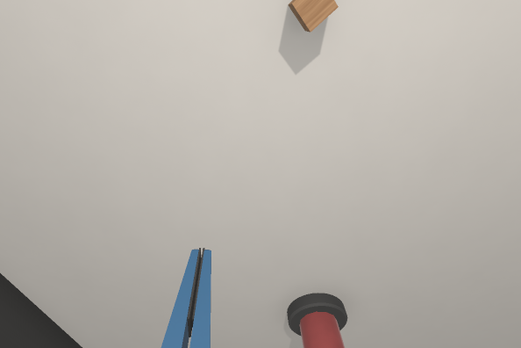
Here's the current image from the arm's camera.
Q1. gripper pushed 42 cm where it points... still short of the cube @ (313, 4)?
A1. nope

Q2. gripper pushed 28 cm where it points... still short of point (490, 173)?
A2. nope

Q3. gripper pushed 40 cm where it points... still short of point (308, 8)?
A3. nope

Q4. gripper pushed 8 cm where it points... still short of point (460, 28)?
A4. yep

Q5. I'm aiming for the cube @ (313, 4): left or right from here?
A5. right

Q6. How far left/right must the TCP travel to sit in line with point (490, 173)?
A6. 29.2 cm to the right

